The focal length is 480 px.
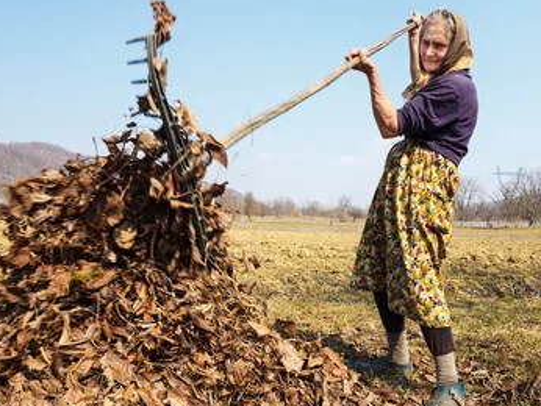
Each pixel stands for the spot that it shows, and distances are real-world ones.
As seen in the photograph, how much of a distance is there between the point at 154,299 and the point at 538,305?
5919 millimetres

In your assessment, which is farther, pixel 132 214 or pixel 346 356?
pixel 346 356

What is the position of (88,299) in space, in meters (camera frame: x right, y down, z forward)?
(-0.87, 0.46, 2.30)

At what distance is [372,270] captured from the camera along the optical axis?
3.45 m

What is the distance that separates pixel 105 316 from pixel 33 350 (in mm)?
323

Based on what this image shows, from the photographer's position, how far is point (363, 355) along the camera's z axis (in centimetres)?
414

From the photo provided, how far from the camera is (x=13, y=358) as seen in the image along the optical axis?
2.00 metres

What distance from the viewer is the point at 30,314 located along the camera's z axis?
2.16 meters

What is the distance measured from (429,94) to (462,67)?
1.26ft

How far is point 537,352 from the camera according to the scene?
13.9 ft

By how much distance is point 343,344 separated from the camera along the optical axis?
175 inches

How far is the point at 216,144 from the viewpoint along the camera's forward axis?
7.76 ft

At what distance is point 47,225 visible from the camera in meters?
2.45

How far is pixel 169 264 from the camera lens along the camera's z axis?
97.9 inches

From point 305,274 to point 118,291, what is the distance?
6.73 metres

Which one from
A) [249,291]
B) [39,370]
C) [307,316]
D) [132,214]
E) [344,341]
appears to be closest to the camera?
[39,370]

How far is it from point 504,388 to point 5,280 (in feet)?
11.0

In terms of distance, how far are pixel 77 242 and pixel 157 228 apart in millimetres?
389

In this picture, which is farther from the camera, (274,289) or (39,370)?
(274,289)

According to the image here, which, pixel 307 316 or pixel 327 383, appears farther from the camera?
pixel 307 316

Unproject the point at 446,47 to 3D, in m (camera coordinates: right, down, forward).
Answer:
(1.19, -1.05, 3.22)

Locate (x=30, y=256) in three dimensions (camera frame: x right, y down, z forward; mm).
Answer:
(-1173, 267, 2371)

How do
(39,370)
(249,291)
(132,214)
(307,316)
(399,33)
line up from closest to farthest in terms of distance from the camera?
1. (39,370)
2. (132,214)
3. (249,291)
4. (399,33)
5. (307,316)
